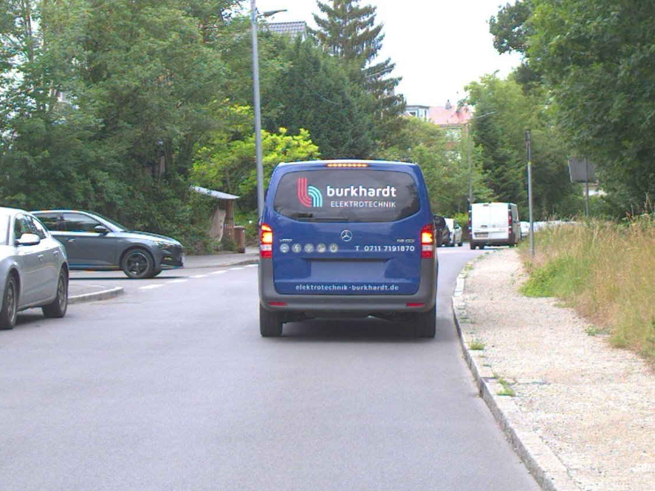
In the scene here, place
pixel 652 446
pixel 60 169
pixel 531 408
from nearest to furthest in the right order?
pixel 652 446 < pixel 531 408 < pixel 60 169

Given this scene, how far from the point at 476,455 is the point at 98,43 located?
44.7 m

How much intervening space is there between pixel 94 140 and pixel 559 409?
128ft

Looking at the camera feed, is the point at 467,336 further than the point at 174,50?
No

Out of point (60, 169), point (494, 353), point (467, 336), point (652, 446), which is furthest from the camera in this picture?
point (60, 169)

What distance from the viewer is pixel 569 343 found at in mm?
19266

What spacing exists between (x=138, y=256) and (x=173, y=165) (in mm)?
20148

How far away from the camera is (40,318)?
81.2 ft

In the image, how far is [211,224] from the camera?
63.3 metres

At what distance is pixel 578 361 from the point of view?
16958 millimetres

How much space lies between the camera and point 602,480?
407 inches

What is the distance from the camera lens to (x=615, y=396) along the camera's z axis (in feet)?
47.3

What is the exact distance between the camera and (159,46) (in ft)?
178

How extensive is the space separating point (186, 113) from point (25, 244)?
31.8 meters

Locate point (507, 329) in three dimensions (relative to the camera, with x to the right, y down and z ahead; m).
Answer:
(1.93, 0.90, 21.47)

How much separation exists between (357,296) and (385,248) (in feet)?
1.81

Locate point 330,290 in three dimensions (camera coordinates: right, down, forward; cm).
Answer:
(4, 44, 2006)

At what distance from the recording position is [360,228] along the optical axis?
1999cm

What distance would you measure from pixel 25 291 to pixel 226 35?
38.7 metres

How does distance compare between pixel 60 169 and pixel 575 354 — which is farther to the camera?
pixel 60 169

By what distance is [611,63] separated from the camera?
1525 inches

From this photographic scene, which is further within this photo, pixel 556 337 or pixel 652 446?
pixel 556 337

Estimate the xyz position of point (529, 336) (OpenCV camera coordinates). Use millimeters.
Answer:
(2032, 915, 20160)
